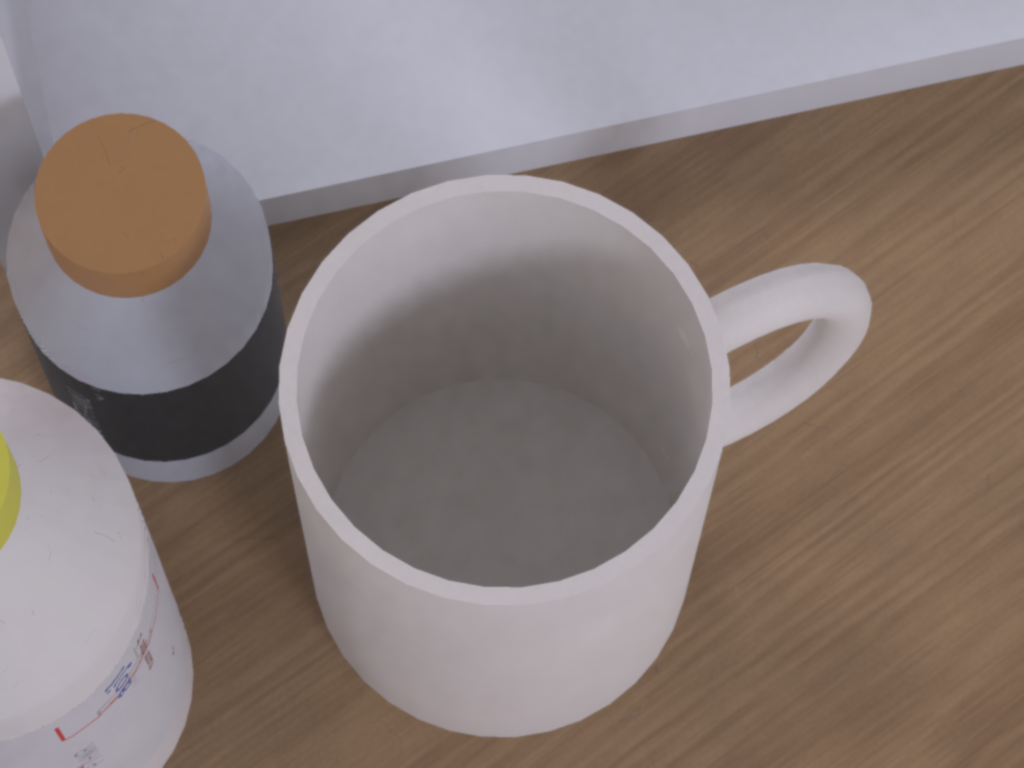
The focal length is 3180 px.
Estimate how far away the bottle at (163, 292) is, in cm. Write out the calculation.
Actual span ~ 4.7 cm
Opposite edges: (27, 332), (273, 261)
Span in pixels = sqrt((273 - 27)**2 + (332 - 261)**2) = 256 px
Distance = focal length * actual span / span in pixels = 3180 * 4.7 / 256 = 58.4 cm
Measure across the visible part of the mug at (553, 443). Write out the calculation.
Actual span ~ 8.3 cm
Opposite edges: (308, 284), (699, 538)
Span in pixels = sqrt((699 - 308)**2 + (538 - 284)**2) = 466 px
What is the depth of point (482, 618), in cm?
53.2
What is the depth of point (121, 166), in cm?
55.6
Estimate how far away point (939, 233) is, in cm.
66.0
